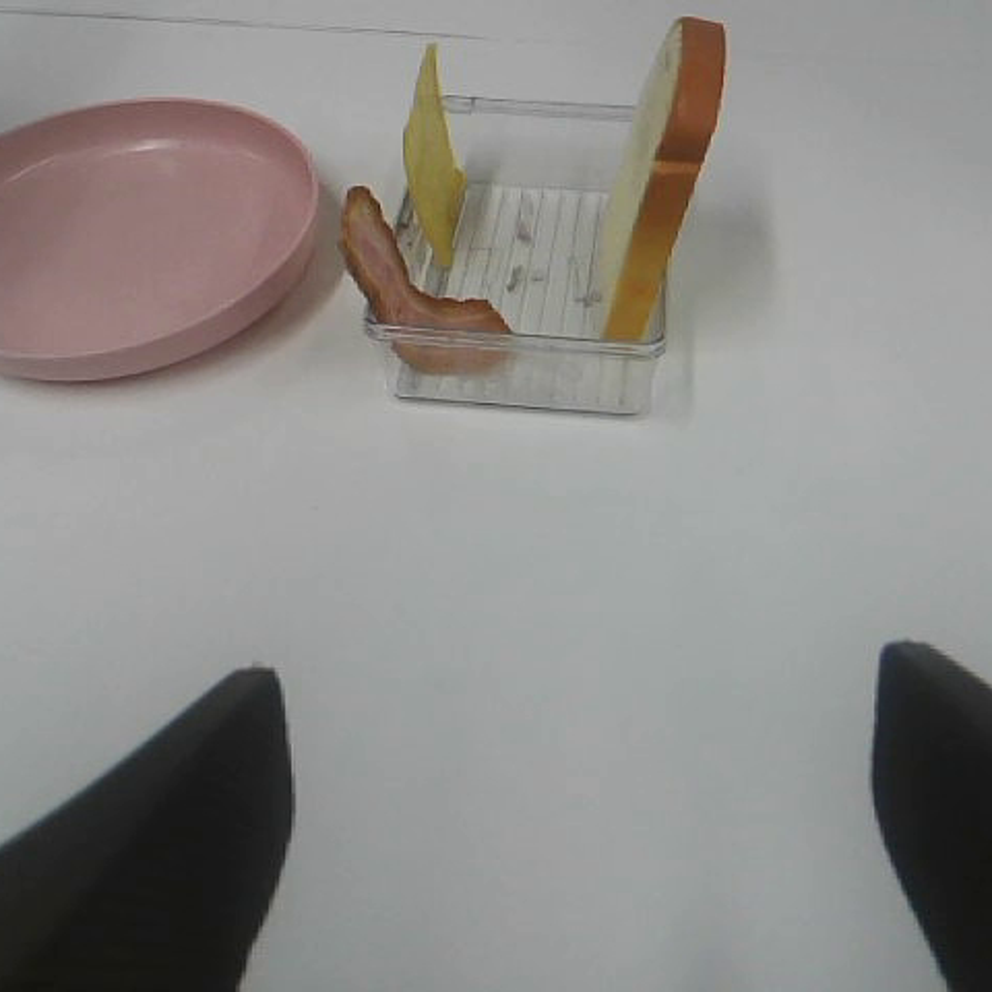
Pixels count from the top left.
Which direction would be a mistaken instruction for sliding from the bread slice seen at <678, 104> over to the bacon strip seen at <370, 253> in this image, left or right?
Right
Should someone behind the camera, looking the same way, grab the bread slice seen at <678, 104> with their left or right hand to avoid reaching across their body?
Right
